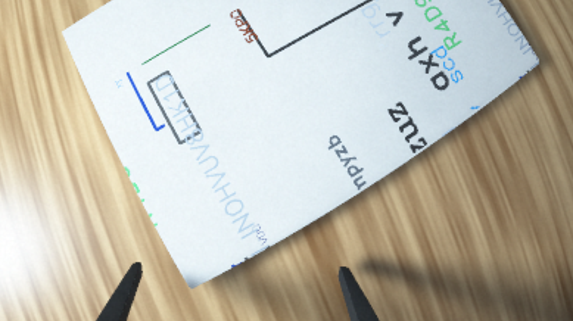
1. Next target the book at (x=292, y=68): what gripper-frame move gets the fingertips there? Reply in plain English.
0.019m to the right, 0.068m up and 0.032m forward to reach the book at (x=292, y=68).
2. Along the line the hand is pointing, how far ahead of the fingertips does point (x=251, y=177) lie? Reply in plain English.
It's 0.014m.
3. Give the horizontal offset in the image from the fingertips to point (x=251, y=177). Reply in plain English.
0.004m to the right, approximately.
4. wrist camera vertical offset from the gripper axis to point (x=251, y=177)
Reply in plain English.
Looks like 0.032m up.
